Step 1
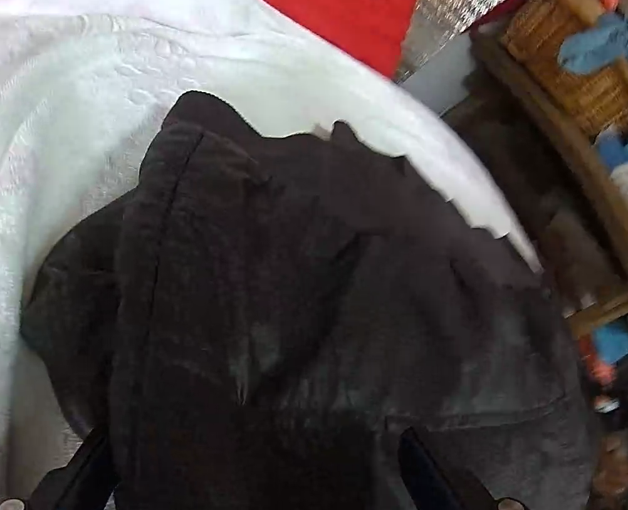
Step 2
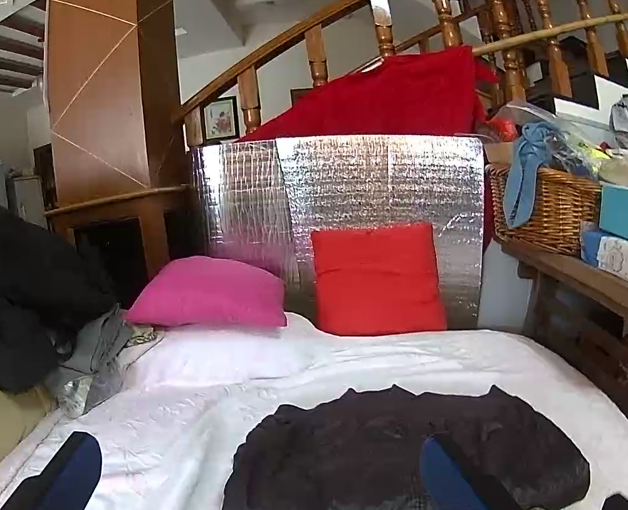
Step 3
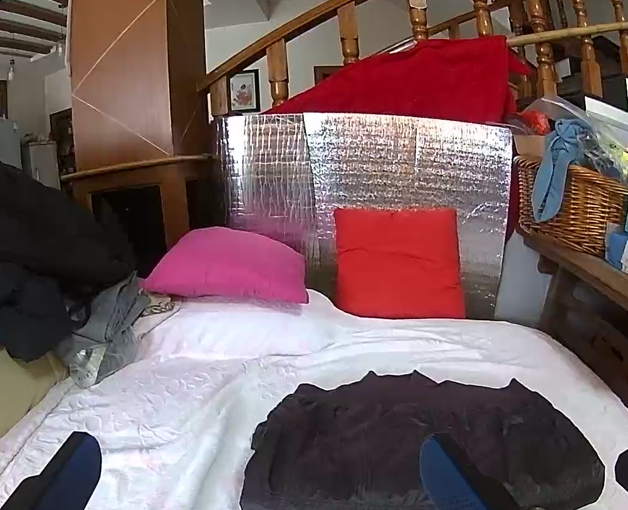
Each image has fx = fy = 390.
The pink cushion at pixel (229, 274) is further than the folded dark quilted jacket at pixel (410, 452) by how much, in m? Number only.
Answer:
0.431
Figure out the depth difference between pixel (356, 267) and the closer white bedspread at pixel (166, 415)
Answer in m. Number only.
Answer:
0.561
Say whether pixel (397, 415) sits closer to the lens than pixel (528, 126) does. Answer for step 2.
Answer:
yes
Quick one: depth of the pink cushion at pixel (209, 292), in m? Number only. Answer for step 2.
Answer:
0.880
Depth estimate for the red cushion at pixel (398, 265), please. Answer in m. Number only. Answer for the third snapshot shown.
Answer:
1.136
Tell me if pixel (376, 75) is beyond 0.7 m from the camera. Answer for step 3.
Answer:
yes
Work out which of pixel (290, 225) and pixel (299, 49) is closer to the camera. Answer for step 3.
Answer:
pixel (290, 225)
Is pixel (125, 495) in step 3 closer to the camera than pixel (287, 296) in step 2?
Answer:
yes
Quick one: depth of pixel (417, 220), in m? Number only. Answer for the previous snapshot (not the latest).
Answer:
1.260
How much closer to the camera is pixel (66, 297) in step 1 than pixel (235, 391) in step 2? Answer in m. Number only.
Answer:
0.641
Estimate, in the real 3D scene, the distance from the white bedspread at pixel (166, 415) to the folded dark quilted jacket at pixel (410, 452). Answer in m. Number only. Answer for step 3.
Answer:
0.415
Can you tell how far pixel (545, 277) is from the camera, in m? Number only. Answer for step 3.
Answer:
1.240
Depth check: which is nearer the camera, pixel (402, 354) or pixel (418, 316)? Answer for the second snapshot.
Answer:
pixel (402, 354)
